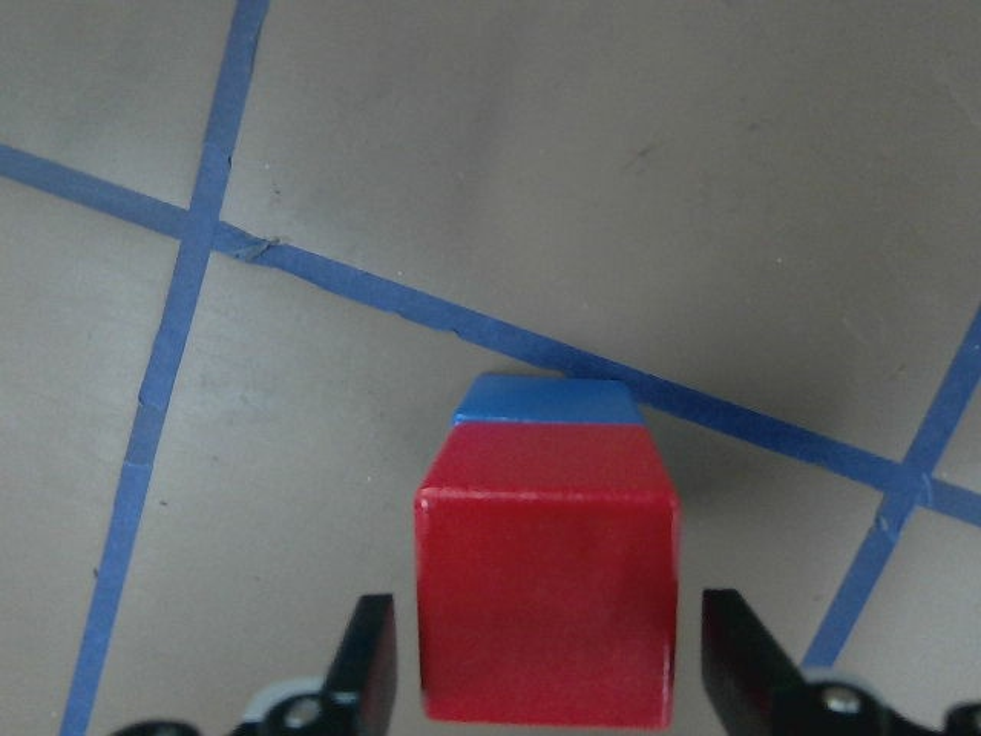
> In image space from the wrist cam, does the gripper go up or down toward the red block?
up
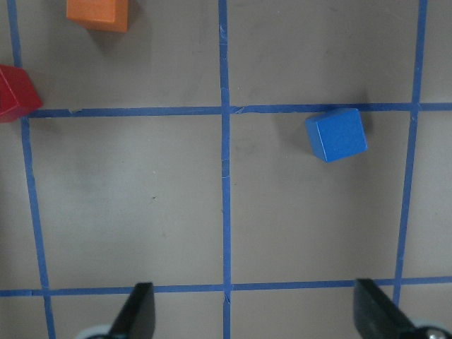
> In image space from the wrist cam, does the gripper go up or down toward the red block?
up
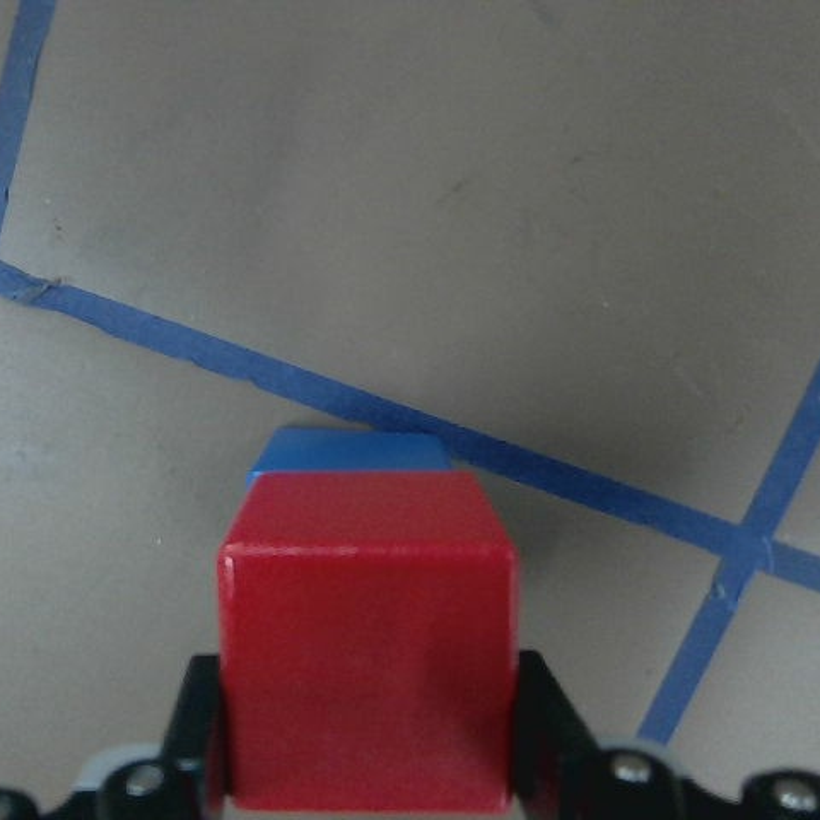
> In image space from the wrist cam, does the gripper go up or down toward the red block?
up
